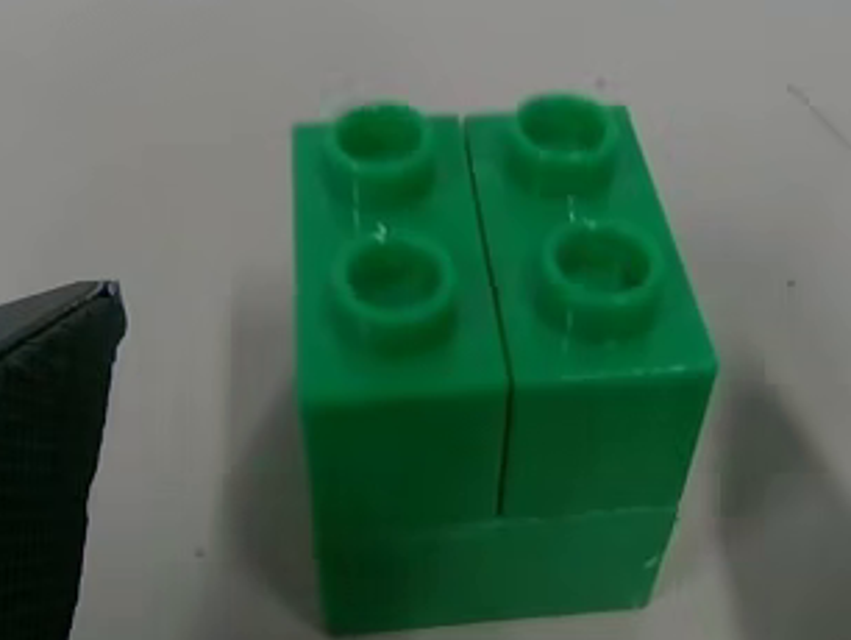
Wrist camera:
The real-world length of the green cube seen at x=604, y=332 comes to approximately 4 cm.
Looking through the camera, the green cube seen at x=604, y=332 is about 9 cm away.
